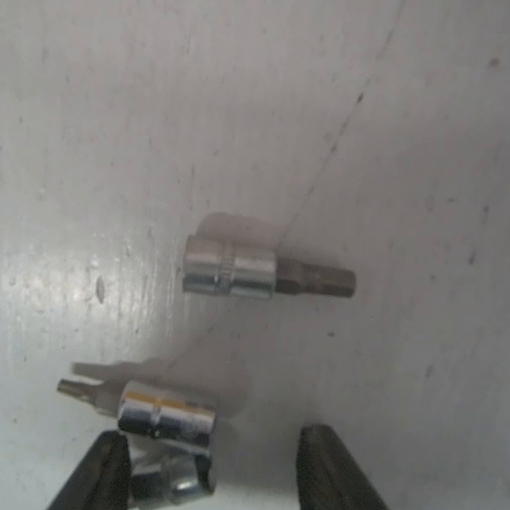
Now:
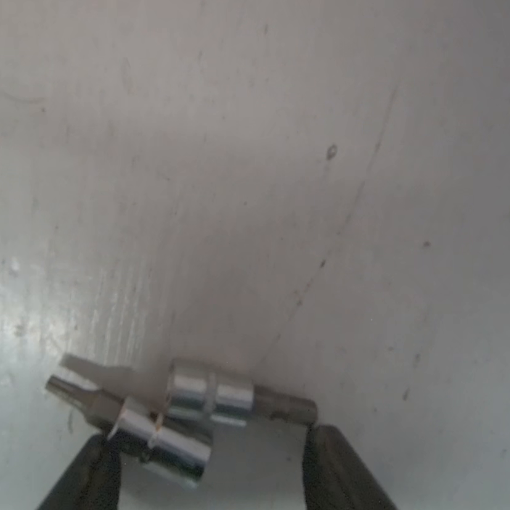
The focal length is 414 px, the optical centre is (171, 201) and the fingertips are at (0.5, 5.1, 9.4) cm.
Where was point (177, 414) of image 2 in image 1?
[192, 295]
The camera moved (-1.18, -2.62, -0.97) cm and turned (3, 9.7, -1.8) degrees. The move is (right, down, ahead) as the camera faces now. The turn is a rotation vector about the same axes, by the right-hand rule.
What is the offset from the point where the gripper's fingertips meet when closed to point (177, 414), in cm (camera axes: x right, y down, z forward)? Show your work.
Match in image 1: (192, 295)
Lens distortion: small, but non-square pixels can throw off triangulation
Depth ≈ 9.3 cm
Right of the camera ≈ 0.1 cm
Down from the camera ≈ 4.4 cm
From the fingertips = (right, down, depth) - fingertips = (0.1, 4.4, 9.3) - (0.5, 5.1, 9.4) = (-0.4, -0.7, -0.1) cm
Between the fingers? yes
